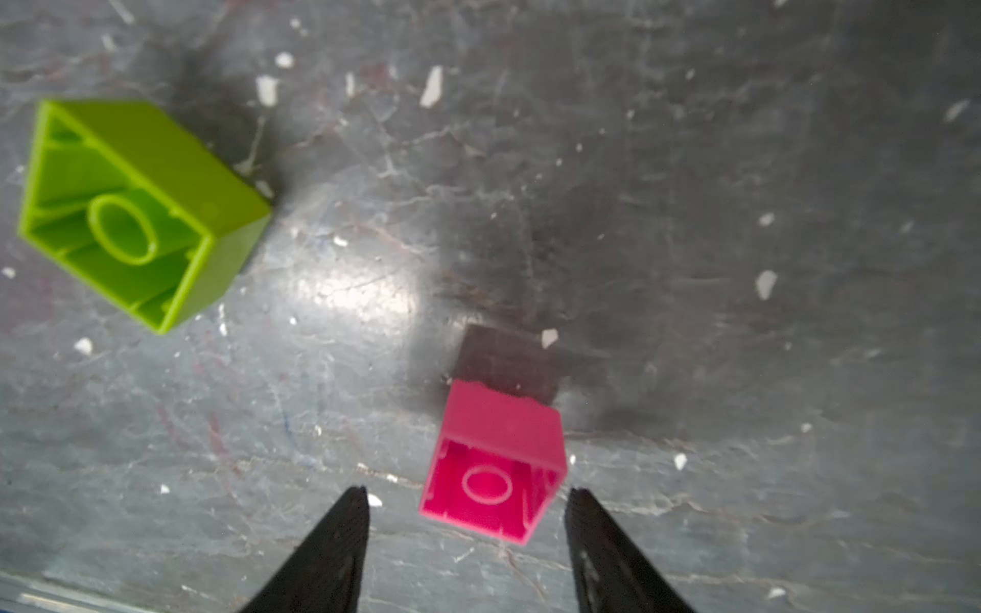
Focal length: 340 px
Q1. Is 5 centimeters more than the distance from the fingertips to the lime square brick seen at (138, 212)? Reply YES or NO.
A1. NO

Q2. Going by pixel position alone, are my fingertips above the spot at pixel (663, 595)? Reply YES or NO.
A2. YES.

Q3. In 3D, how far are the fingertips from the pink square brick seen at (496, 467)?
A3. 1.2 centimeters from the fingertips.

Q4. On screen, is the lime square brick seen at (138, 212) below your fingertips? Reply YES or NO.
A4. NO.

